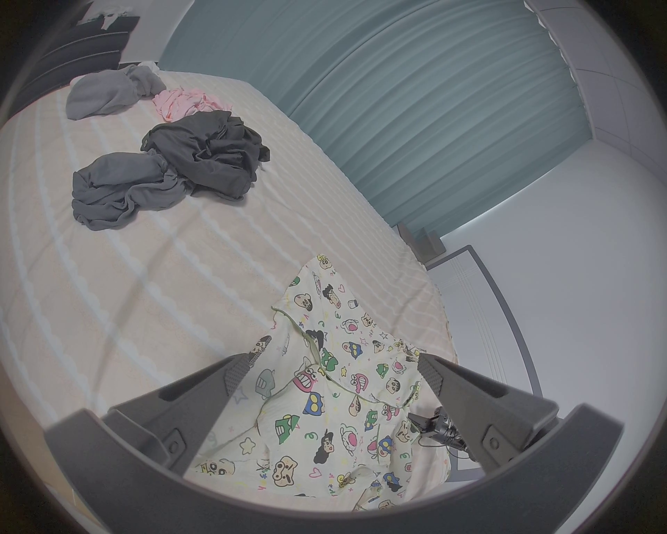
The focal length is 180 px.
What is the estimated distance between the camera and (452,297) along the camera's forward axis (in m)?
1.092

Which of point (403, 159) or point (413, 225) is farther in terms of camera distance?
point (413, 225)

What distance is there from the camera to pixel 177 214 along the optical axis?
0.788 ft

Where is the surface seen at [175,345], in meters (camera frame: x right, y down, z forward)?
(-0.198, 0.099, 0.170)

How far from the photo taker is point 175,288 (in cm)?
20.0

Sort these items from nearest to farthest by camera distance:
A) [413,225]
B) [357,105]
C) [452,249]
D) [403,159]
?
[357,105] < [403,159] < [452,249] < [413,225]

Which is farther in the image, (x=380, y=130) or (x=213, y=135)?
(x=380, y=130)

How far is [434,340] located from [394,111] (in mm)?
1464

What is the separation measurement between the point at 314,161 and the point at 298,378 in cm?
90.3

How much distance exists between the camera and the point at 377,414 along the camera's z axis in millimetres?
332

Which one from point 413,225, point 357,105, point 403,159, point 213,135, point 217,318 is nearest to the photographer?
point 217,318

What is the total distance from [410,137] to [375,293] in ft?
4.099

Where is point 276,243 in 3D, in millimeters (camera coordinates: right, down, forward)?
(-125, -52, 385)

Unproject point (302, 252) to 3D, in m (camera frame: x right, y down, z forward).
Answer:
(-0.074, -0.036, 0.434)

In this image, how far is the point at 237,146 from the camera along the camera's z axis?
324 millimetres

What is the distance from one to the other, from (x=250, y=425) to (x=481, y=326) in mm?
1162

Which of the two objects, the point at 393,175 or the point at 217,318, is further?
the point at 393,175

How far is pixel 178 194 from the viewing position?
0.234 metres

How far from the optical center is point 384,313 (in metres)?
0.587

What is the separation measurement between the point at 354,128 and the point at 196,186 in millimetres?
1302

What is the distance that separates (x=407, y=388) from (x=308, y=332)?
0.341m

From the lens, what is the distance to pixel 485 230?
121.1 cm

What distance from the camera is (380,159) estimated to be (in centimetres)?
126.5
